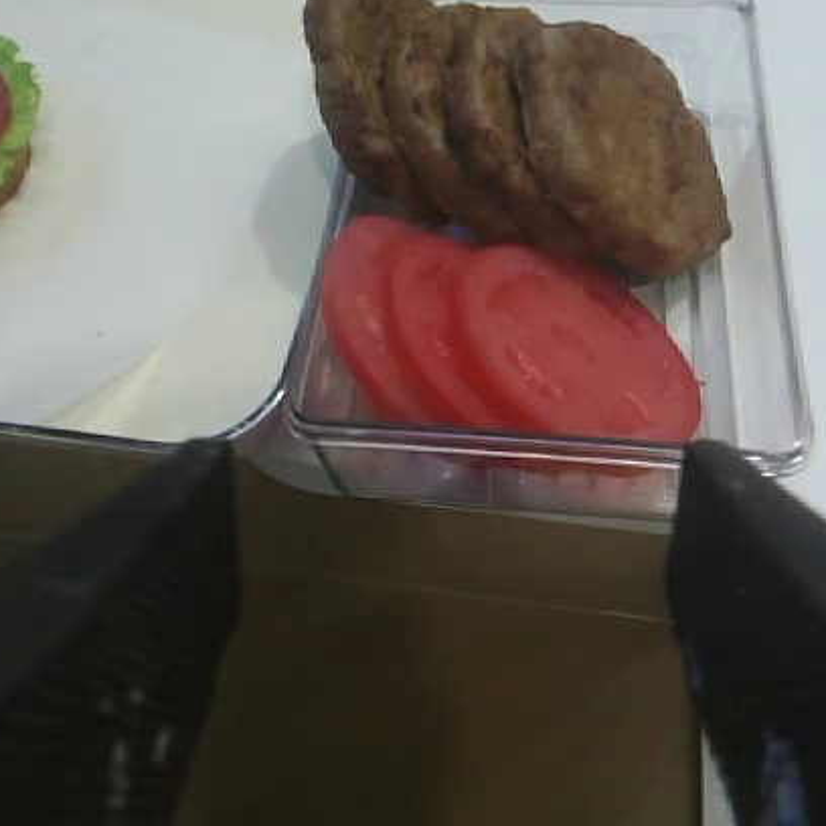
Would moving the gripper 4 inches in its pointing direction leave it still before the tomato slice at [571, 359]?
yes
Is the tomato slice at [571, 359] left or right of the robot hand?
right
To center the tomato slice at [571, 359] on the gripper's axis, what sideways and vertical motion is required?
right: 1.3 inches / down: 1.9 inches
